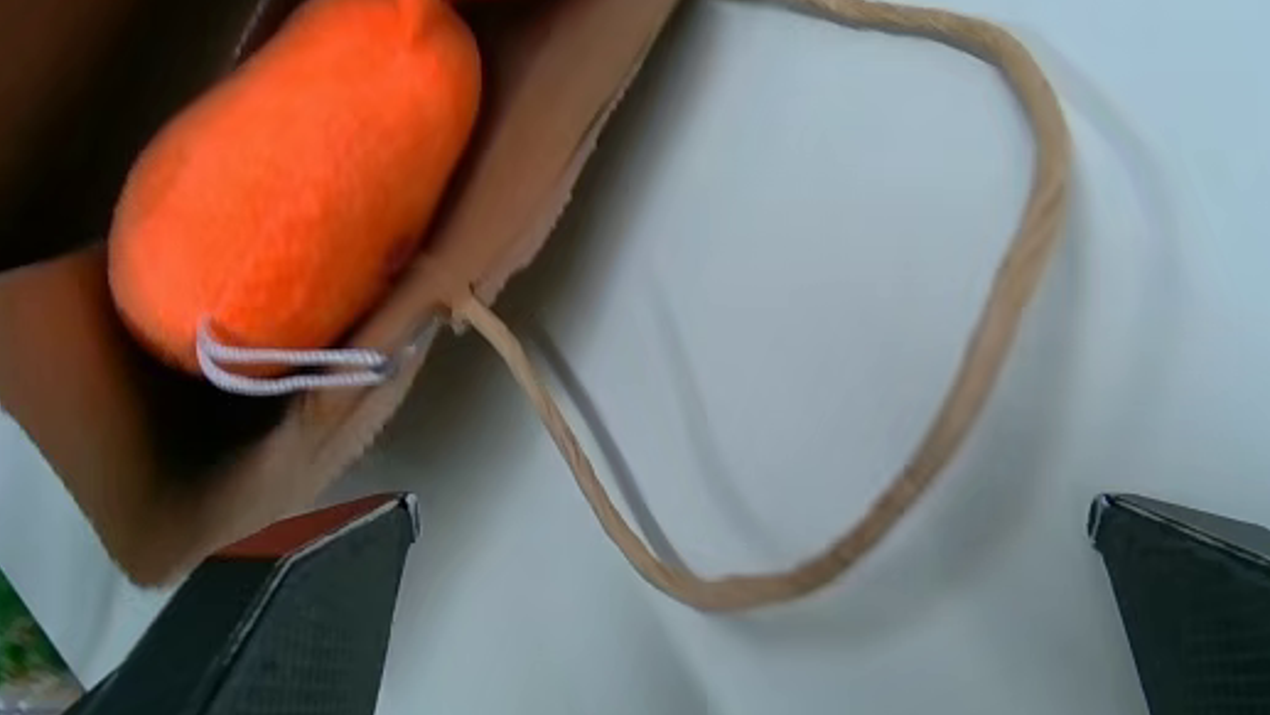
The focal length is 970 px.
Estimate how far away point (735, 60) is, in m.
0.158
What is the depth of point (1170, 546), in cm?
8.6
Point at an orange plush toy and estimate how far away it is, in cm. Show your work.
Pixel: (273, 210)
Edges: (135, 334), (471, 39)
Span in the image = √((471 − 135)² + (334 − 39)²) = 447 px
Physical span ≈ 7.4 cm
Depth = focal length × physical span / span in the image = 970 × 7.4 / 447 = 16.1 cm
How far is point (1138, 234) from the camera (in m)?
0.108
